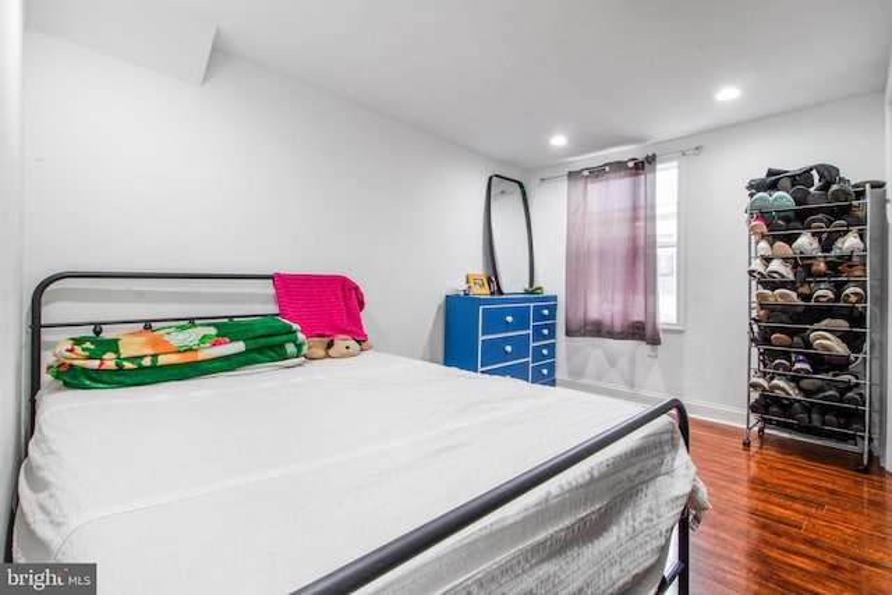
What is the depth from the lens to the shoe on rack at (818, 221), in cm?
255.5
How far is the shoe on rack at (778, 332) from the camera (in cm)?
269.6
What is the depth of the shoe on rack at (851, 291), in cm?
241.2
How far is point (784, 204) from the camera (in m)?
2.654
